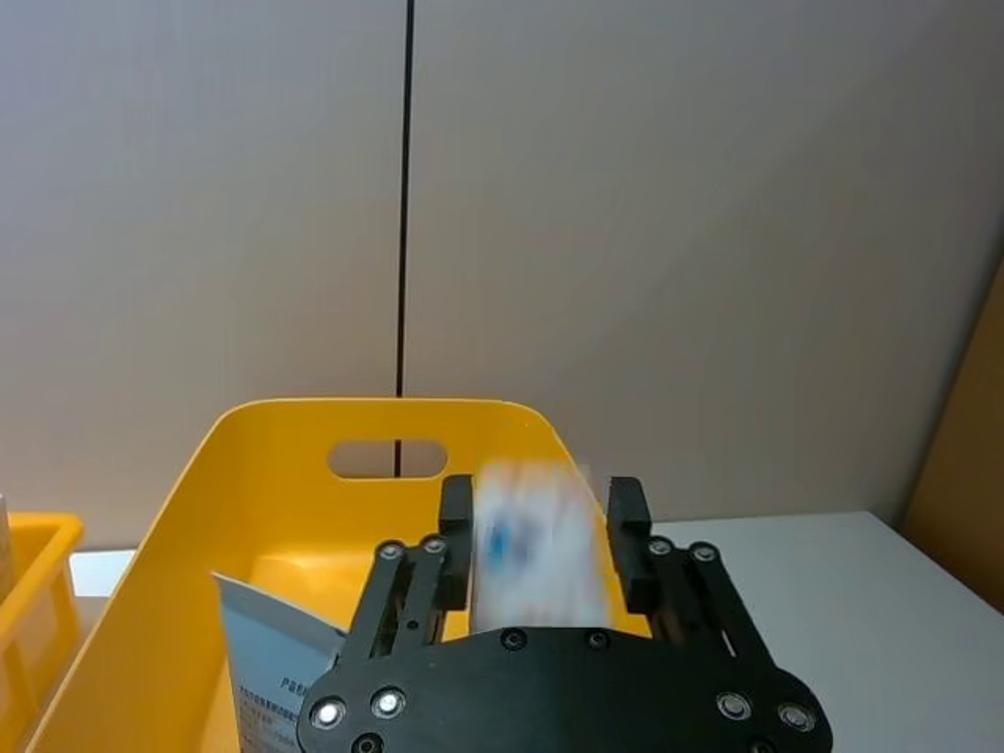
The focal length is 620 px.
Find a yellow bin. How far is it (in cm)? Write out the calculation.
Pixel: (40, 626)
Opposite edges: (35, 719), (43, 513)
Size in the image = sqrt((43 - 35)^2 + (719 - 513)^2) = 206 px
Actual size ≈ 10.0 cm
Depth = focal length * actual size / size in the image = 620 * 10.0 / 206 = 30.1 cm
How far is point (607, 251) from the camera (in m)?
0.409
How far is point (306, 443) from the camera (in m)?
0.399
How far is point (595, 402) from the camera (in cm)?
45.2
